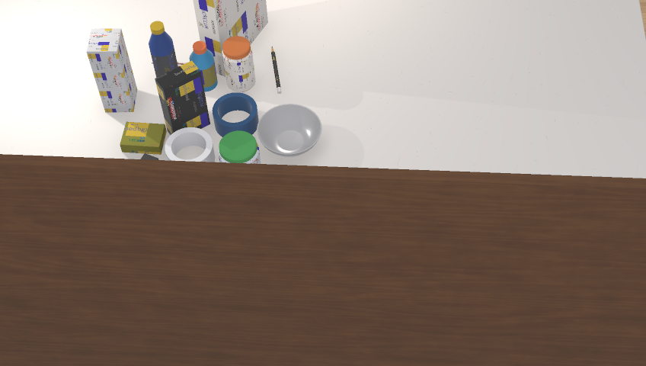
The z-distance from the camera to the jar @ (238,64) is two hundred twenty-two centimetres.
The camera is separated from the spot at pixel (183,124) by two hundred nineteen centimetres.
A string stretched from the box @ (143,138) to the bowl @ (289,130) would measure thirty-two centimetres.
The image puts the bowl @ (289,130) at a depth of two hundred twenty-two centimetres.
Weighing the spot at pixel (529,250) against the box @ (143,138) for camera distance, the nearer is the spot at pixel (529,250).
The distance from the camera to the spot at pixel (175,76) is two hundred ten centimetres.
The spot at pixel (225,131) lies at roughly two hundred twenty centimetres from the camera.
